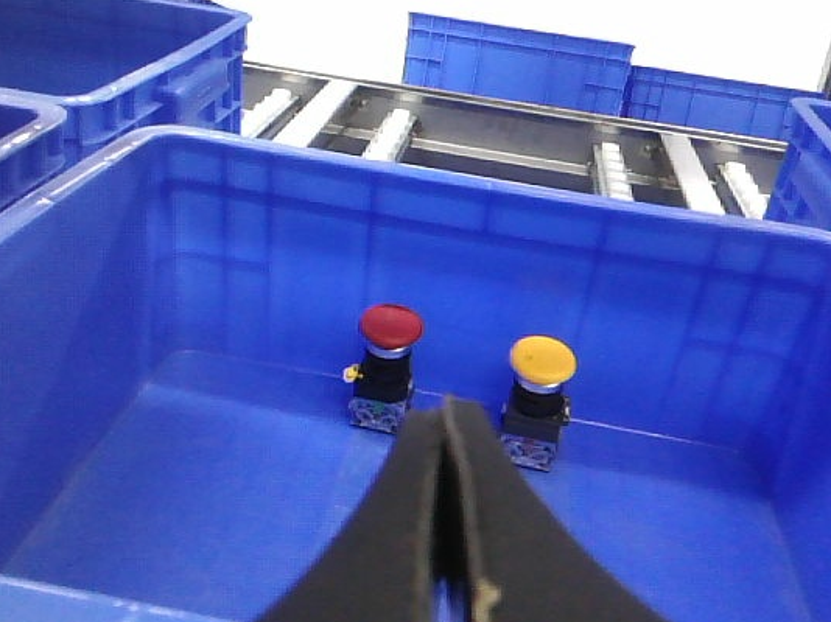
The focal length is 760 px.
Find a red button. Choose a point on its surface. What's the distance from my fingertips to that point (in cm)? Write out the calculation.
Where the fingertips would meet: at (444, 463), depth: about 11.7 cm
Red button: at (391, 330), depth: about 43.3 cm
Forward = object depth - fingertip depth = 43.3 - 11.7 = 31.6 cm
Right of the fingertips: about -2.9 cm
Down from the fingertips: about 1.0 cm
Straight-line distance = sqrt(forward^2 + right^2 + down^2) = sqrt(31.6^2 + (-2.9)^2 + 1.0^2) = 31.7 cm
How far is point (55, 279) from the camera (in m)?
0.357
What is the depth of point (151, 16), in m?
0.711
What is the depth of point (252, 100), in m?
1.000
